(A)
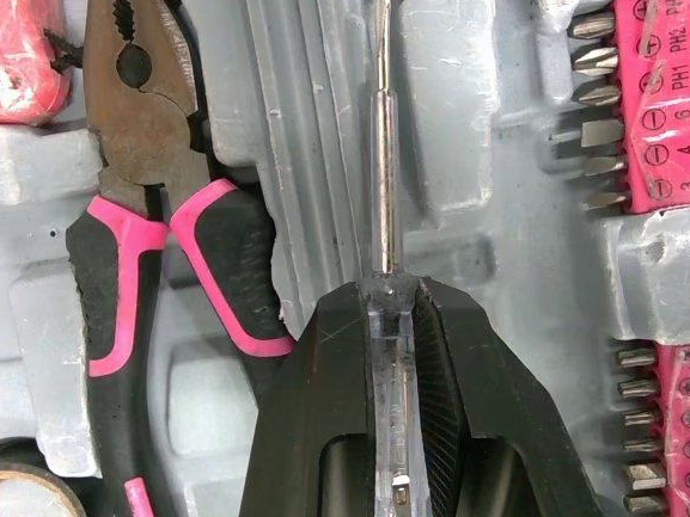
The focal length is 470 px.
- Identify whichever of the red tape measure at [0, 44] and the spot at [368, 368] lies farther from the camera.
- the red tape measure at [0, 44]
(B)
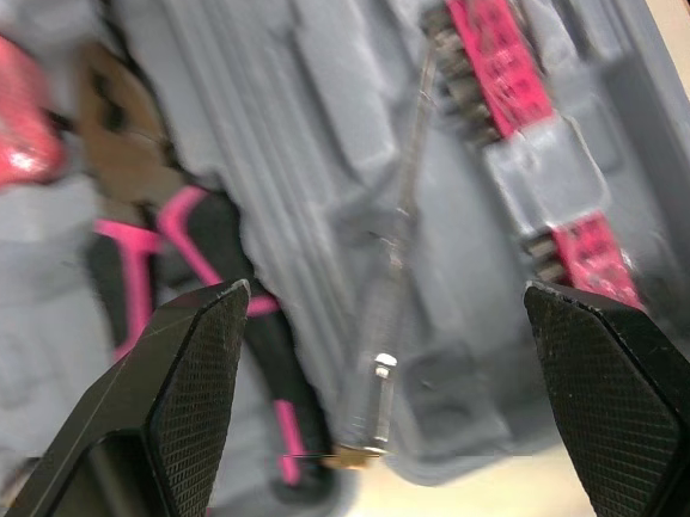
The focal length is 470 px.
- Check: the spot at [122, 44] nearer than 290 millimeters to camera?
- yes
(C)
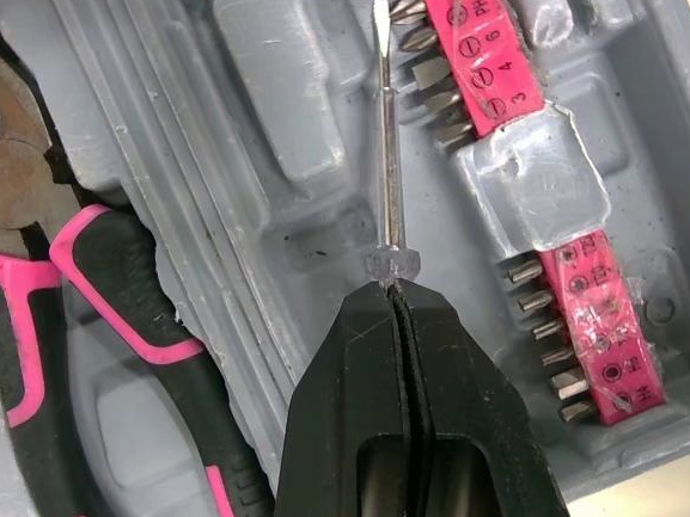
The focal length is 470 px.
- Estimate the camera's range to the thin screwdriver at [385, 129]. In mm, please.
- 116 millimeters
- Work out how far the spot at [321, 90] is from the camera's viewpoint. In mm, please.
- 115 millimeters
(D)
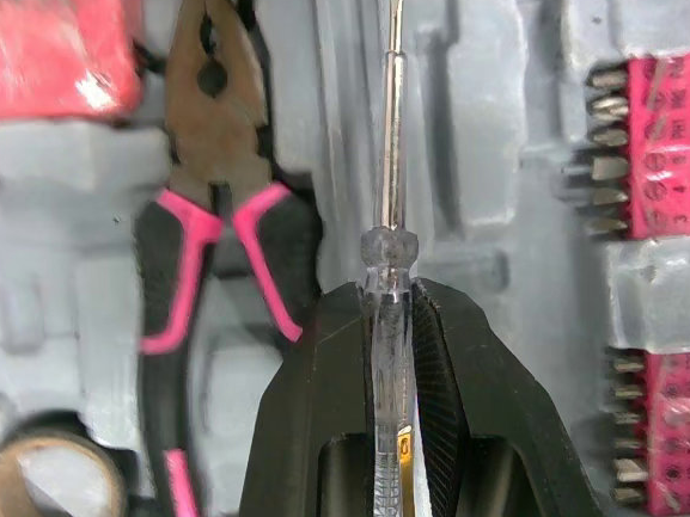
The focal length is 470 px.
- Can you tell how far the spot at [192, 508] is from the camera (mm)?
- 123 millimeters
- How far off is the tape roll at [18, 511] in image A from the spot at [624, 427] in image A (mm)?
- 161 millimeters
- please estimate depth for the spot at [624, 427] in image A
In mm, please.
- 119 millimeters
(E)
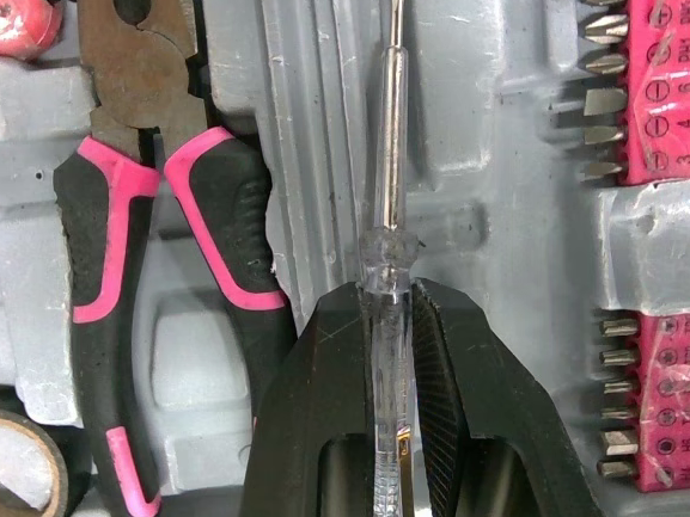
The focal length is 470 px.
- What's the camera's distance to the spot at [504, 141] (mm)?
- 112 millimeters
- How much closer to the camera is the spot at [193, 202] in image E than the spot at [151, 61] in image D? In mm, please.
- 21 millimeters
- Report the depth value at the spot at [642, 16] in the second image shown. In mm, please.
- 139 millimeters
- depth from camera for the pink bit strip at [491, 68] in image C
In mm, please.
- 111 millimeters
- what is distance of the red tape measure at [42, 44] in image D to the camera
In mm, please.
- 116 millimeters
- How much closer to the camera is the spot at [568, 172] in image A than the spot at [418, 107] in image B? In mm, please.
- 35 millimeters
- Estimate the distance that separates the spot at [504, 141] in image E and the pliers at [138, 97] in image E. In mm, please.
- 85 millimeters
